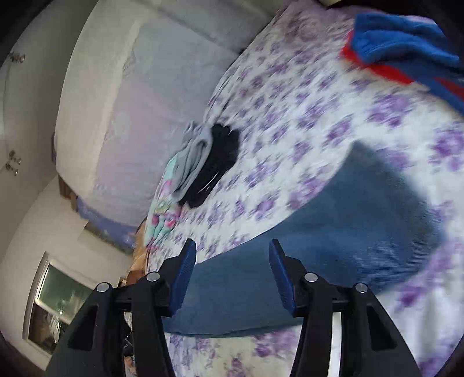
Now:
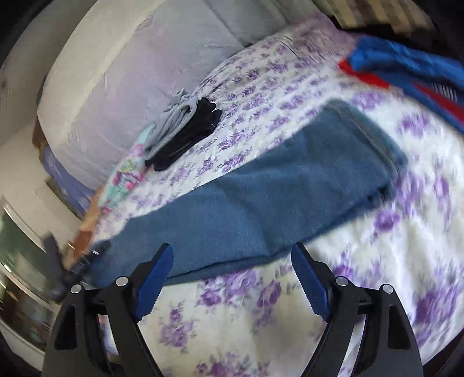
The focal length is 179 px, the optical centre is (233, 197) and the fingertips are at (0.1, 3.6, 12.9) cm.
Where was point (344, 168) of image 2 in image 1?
[378, 243]
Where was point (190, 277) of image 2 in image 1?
[243, 333]
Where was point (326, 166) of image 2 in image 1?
[359, 236]
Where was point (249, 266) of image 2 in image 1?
[291, 327]
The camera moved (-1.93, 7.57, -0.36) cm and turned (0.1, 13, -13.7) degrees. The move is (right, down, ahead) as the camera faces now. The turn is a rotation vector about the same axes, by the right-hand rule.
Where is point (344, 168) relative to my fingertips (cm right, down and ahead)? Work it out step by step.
Same point in image 1: (378, 243)
Lens distortion: too large to triangulate
Depth by eye ≈ 11.2 cm
Right of the camera ≈ 8.2 cm
Down from the camera ≈ -2.2 cm
Offset = (right, down, depth) − fingertips = (8.2, -2.2, 11.2) − (0.1, 3.6, 12.9) = (8.1, -5.8, -1.7) cm
Is that point where the fingertips would close? no
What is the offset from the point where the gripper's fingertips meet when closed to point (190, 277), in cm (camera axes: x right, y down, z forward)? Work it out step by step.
Same point in image 1: (243, 333)
Lens distortion: too large to triangulate
Depth by eye ≈ 16.5 cm
Right of the camera ≈ -4.4 cm
Down from the camera ≈ 8.0 cm
Offset = (right, down, depth) − fingertips = (-4.4, 8.0, 16.5) − (0.1, 3.6, 12.9) = (-4.5, 4.4, 3.6) cm
Is that point where the fingertips would close? no
